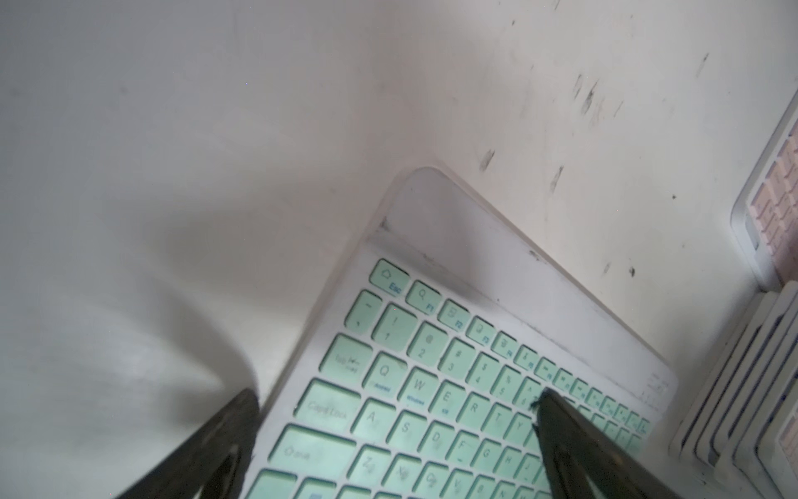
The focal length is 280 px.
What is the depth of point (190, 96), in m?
0.07
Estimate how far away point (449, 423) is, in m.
0.13
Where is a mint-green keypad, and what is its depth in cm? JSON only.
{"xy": [389, 277], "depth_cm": 10.4}
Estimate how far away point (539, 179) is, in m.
0.12
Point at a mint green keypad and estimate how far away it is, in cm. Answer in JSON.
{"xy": [430, 340], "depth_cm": 11.6}
